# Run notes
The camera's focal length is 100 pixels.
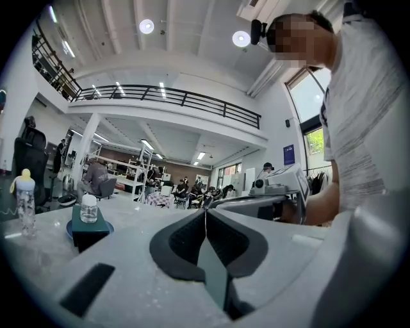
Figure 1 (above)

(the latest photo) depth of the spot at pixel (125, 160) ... 538 cm
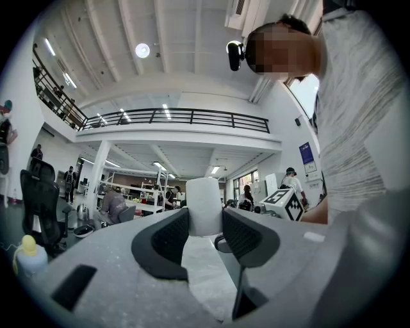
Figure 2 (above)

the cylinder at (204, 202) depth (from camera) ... 11 cm
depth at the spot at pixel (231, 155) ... 371 cm
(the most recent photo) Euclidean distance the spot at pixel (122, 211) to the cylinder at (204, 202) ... 202 cm
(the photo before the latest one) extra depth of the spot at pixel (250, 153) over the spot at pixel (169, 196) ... 87 cm
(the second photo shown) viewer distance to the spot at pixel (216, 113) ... 296 cm
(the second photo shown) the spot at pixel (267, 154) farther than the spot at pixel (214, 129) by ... 64 cm
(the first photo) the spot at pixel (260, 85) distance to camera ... 274 cm
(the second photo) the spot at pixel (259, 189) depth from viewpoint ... 290 cm
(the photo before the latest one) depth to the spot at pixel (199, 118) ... 242 cm
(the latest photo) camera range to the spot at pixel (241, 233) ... 7 cm
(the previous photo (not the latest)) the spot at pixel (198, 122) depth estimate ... 239 cm
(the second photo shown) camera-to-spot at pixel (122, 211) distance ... 125 cm
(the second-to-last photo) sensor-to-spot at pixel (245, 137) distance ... 266 cm
